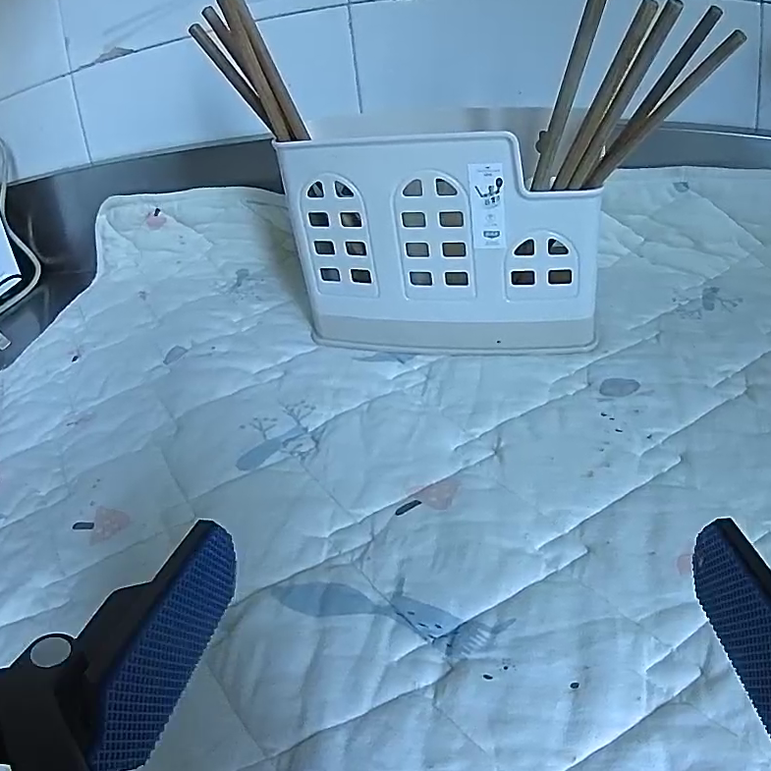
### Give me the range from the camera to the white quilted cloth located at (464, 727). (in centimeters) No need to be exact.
19

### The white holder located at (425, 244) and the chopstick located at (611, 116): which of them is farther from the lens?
white holder

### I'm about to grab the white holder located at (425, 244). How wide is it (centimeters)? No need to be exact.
19

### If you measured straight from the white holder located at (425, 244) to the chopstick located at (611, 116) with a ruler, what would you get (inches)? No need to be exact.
5

